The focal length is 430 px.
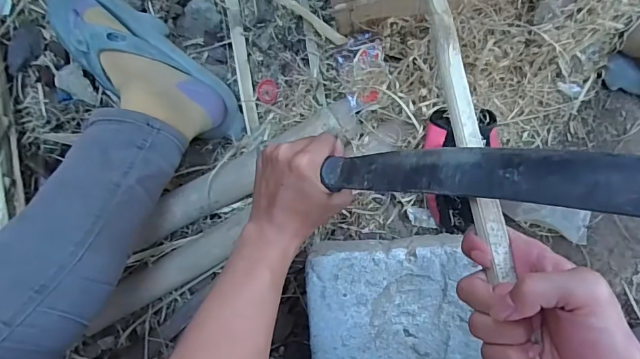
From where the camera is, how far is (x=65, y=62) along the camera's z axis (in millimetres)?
672

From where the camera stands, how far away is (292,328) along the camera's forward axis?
585 millimetres

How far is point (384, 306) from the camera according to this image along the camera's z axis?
18.45 inches

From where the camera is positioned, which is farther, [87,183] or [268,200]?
[87,183]

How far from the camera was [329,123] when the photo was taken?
0.550 meters

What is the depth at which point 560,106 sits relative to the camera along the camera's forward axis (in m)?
0.547

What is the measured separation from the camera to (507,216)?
53.8 cm

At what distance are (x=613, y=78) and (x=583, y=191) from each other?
410mm

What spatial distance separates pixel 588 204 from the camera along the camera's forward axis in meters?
0.237

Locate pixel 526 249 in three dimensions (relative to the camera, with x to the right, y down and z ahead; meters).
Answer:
(0.142, 0.048, 0.287)

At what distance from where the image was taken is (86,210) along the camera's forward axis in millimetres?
445

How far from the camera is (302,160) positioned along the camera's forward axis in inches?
14.74

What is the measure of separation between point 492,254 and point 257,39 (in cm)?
47.9

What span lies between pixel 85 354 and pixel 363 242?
1.401 feet

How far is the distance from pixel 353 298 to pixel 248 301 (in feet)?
0.515

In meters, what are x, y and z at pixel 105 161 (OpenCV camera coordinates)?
(-0.235, -0.020, 0.484)

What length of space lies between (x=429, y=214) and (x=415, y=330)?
162mm

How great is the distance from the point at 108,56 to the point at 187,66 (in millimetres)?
94

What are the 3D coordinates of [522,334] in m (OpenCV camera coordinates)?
(0.128, 0.098, 0.264)

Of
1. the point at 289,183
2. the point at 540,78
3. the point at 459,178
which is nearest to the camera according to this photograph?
the point at 459,178

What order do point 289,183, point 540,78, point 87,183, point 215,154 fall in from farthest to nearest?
1. point 215,154
2. point 540,78
3. point 87,183
4. point 289,183

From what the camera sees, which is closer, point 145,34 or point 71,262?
point 71,262

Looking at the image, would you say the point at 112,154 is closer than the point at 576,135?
Yes
